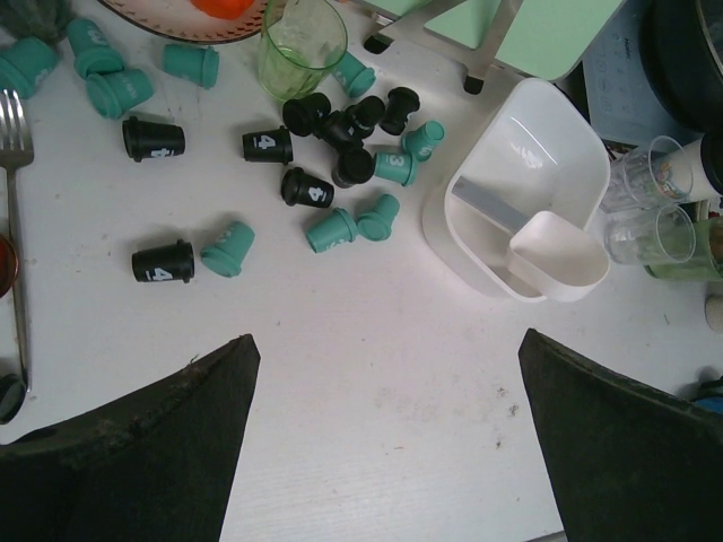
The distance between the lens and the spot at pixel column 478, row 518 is 46 cm.
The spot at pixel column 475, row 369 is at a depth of 48 cm.
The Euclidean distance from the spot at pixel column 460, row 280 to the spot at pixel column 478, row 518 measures 25 cm.
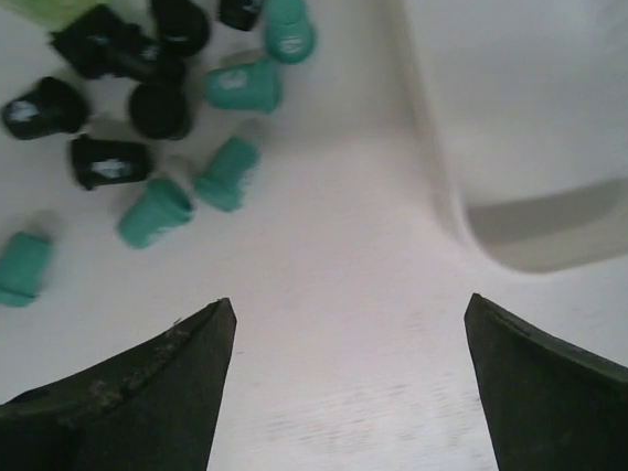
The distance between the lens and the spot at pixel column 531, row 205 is 30 cm.
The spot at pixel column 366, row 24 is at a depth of 29 cm.
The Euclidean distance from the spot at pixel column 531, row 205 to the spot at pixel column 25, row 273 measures 34 cm.
